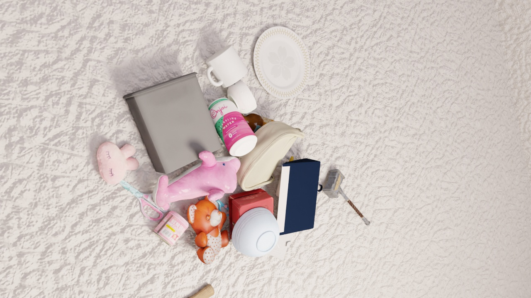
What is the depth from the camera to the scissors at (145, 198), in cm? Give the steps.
Edges: (123, 180), (156, 221)
True span across the view ≈ 14.1 cm
Apparent span = √((156 - 123)² + (221 - 180)²) = 53 px
Focal length ≈ 380 px
Depth = focal length · true span / apparent span = 380 · 14.1 / 53 = 101.1 cm
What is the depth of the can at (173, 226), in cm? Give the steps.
Edges: (181, 216), (162, 239)
True span across the view ≈ 8.3 cm
Apparent span = √((181 - 162)² + (239 - 216)²) = 30 px
Depth = focal length · true span / apparent span = 380 · 8.3 / 30 = 105.1 cm
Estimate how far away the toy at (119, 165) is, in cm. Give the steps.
Edges: (111, 142), (111, 184)
True span across the view ≈ 10.9 cm
Apparent span = 184 - 142 = 42 px
Depth = focal length · true span / apparent span = 380 · 10.9 / 42 = 98.6 cm
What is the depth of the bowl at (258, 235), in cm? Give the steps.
Edges: (255, 207), (255, 257)
True span across the view ≈ 14.5 cm
Apparent span = 257 - 207 = 50 px
Depth = focal length · true span / apparent span = 380 · 14.5 / 50 = 110.2 cm
